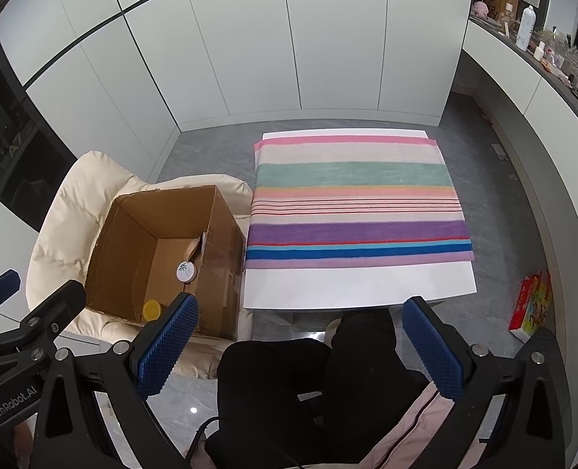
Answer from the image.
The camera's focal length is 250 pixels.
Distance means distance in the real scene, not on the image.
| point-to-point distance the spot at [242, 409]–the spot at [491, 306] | 108.5 centimetres. |
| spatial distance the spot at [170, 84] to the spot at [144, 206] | 117.3 centimetres. |
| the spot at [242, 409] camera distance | 33.4 centimetres. |
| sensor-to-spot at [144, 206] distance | 51.5 centimetres. |
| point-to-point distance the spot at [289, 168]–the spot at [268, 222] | 17.6 centimetres. |
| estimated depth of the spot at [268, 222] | 59.8 centimetres. |
